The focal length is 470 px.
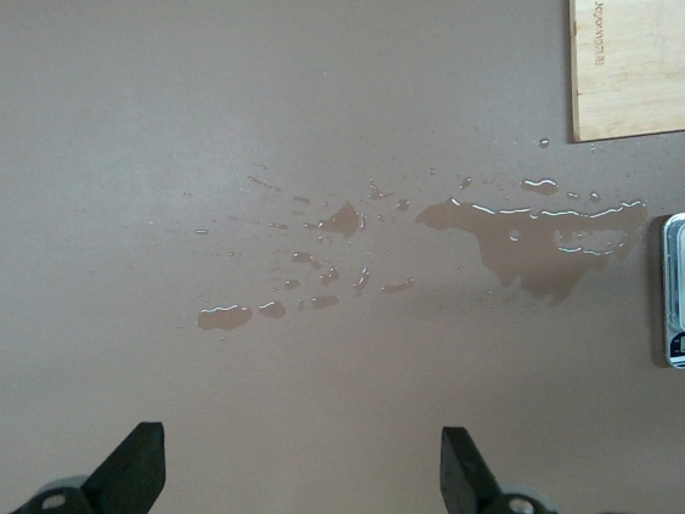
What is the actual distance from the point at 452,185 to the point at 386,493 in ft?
1.43

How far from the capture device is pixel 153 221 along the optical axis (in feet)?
1.95

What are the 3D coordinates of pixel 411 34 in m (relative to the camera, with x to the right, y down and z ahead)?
(0.081, -0.264, 0.569)

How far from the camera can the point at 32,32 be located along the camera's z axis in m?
0.56

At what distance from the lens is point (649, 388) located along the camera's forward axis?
0.64m

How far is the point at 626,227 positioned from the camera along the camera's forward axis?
60.6 cm

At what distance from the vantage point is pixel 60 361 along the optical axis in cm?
61.8

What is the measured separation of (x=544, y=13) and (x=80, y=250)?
64.1cm

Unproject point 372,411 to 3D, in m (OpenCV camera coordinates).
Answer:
(0.040, 0.211, 0.636)

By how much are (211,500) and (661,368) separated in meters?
0.65

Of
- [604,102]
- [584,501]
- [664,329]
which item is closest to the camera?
[604,102]

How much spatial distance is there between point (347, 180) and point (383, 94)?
0.365ft

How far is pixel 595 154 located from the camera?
59.2 cm

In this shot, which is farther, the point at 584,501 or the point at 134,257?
the point at 584,501

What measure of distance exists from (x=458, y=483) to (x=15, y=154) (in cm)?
65.9

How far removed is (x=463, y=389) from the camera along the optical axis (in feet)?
2.08

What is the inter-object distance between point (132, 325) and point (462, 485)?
58.0cm

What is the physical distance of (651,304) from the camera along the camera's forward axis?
62.1 centimetres

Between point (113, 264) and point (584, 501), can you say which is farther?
point (584, 501)

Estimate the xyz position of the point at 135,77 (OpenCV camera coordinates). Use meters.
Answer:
(-0.251, -0.217, 0.570)

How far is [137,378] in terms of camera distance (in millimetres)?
624

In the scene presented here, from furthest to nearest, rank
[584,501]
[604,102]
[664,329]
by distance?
[584,501]
[664,329]
[604,102]
